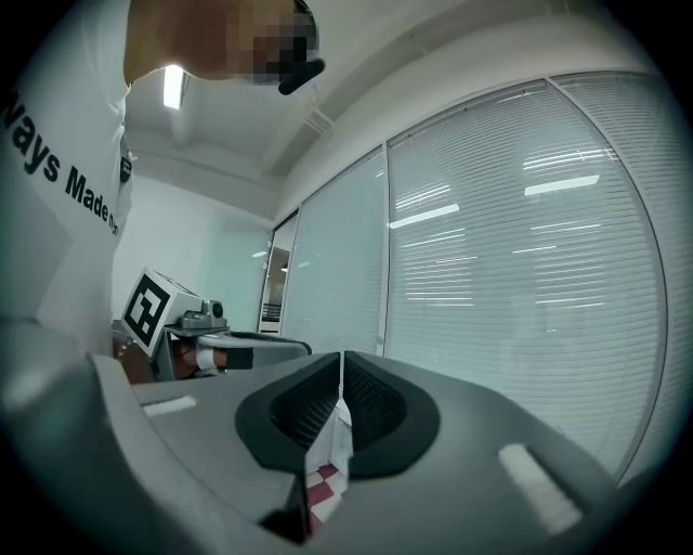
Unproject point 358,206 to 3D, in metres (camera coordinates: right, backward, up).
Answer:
(0.081, -1.055, 0.464)

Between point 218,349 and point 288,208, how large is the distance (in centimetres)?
236.7

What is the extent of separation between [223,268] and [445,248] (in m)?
2.668

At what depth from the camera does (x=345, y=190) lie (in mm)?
1211

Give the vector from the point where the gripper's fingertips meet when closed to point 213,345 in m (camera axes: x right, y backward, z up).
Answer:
(-0.119, -0.017, -0.013)

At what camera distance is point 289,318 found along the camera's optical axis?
1.472 metres

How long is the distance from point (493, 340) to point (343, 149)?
1.855 m

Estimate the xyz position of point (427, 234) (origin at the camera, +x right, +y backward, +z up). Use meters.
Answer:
(0.355, -0.672, 0.179)

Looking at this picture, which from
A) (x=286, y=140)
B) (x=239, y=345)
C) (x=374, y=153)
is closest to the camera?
(x=239, y=345)

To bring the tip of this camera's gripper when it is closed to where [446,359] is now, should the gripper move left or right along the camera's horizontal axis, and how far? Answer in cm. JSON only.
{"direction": "right", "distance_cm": 37.4}

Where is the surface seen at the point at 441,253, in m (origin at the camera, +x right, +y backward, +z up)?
(0.386, -0.614, 0.090)

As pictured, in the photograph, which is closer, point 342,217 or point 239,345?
point 239,345

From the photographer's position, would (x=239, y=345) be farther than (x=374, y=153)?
No

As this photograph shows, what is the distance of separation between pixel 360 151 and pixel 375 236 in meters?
0.889

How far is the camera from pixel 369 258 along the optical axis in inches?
35.33

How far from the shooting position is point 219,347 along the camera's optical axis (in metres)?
0.126

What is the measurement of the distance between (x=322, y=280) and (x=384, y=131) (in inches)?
49.51

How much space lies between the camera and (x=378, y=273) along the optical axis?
0.834 m

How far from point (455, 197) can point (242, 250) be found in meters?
2.707

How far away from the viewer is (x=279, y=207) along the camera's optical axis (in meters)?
2.494

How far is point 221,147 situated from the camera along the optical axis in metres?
1.977

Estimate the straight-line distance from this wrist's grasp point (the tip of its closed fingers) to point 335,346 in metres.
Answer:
0.930

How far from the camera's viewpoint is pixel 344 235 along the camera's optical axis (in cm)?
110.7

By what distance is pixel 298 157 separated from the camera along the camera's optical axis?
2423mm

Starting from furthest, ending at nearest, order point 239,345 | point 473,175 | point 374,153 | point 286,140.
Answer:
point 286,140, point 374,153, point 473,175, point 239,345

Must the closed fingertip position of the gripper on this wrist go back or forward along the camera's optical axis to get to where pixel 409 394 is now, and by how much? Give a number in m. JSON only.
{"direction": "back", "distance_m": 0.048}

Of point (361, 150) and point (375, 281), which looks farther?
point (361, 150)
